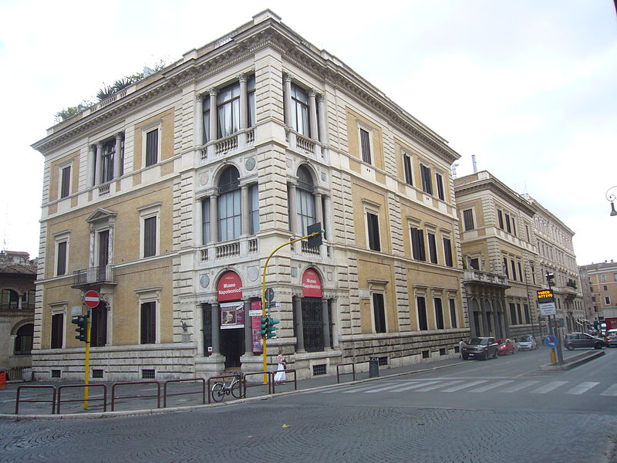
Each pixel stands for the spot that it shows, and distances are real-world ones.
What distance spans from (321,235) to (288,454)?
15.5 meters

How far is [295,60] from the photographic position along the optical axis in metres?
26.2

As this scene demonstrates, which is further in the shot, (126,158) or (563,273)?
(563,273)

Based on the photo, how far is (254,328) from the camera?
2245cm

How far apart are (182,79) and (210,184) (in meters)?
6.52

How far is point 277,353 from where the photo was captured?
2169cm

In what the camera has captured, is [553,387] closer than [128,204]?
Yes

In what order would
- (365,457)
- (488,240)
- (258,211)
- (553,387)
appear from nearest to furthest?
(365,457) → (553,387) → (258,211) → (488,240)

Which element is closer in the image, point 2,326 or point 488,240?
point 2,326

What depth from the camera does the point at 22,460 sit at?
885 centimetres

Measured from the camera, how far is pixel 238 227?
24625 millimetres

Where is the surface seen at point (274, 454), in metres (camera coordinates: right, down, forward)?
(-0.54, 3.56, 8.27)

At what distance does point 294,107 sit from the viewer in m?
26.4

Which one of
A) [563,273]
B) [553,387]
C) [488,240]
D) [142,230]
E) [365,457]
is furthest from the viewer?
[563,273]

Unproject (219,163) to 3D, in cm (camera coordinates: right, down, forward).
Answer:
(-438, -336, 2545)

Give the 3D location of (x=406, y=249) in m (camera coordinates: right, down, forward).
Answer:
(6.29, 1.16, 33.12)

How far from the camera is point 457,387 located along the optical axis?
16.6 metres

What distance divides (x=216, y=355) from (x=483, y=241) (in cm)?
3445

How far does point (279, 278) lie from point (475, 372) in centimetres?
959

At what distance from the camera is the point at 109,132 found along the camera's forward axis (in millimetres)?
31875

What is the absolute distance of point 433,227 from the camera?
123 ft

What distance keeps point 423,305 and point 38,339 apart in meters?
24.8

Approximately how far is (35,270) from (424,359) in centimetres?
3183
